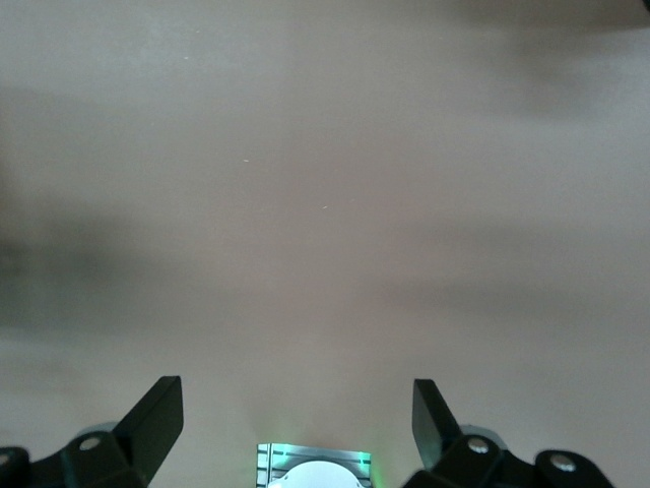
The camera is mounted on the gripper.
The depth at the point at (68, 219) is 561 millimetres.
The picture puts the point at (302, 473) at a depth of 651 millimetres.
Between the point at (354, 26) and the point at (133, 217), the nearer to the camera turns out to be the point at (354, 26).
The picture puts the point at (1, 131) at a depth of 527 millimetres.
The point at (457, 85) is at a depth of 487 millimetres.
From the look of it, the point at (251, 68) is 491 millimetres from the camera.
